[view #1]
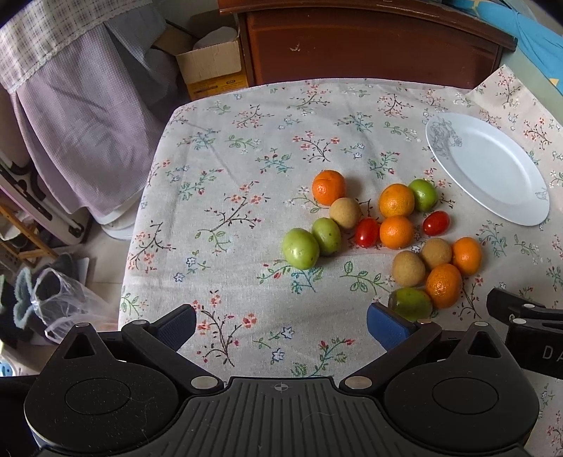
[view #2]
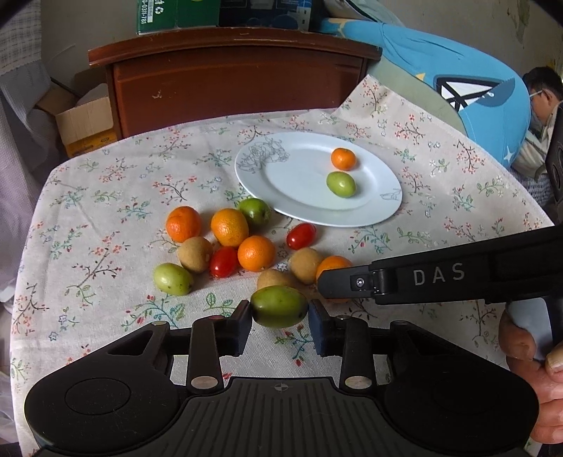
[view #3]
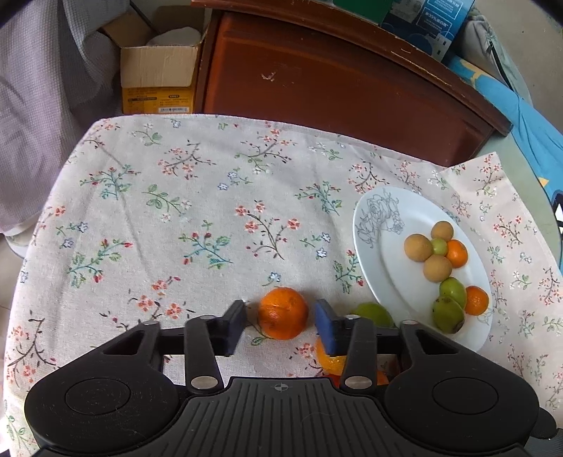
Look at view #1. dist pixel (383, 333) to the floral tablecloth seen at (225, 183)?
216 millimetres
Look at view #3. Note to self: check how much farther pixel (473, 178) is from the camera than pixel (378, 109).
55 millimetres
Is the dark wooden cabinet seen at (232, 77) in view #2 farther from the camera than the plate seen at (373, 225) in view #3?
yes
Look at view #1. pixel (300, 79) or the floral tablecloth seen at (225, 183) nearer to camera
the floral tablecloth seen at (225, 183)
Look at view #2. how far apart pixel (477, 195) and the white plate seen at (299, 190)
270 millimetres
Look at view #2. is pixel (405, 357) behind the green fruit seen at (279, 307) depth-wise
no
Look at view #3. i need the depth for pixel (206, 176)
233 millimetres
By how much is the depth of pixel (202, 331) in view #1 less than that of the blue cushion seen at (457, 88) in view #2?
93 millimetres
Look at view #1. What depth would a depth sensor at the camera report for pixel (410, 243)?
214 millimetres
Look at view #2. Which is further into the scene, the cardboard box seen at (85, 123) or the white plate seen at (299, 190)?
the cardboard box
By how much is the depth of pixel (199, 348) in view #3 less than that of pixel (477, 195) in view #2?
229 millimetres
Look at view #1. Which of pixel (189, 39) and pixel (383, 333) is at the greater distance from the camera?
pixel (189, 39)
